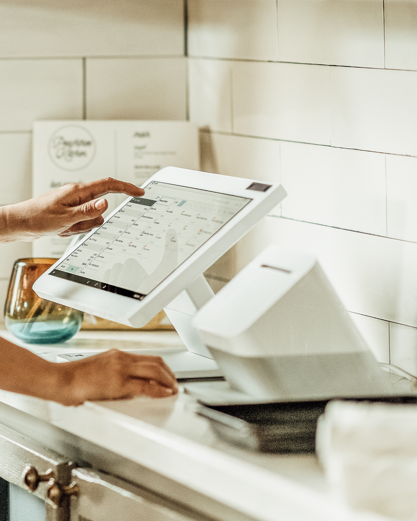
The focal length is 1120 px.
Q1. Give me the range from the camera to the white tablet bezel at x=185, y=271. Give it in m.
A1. 1.249 m

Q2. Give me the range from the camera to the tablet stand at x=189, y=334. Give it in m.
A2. 1.317 m

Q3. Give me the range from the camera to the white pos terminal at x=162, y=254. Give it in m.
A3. 1.282 m

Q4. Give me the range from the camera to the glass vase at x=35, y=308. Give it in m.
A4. 1.522 m

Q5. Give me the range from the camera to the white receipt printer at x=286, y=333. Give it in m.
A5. 1.125 m

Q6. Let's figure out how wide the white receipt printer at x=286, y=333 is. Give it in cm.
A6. 14.4 cm

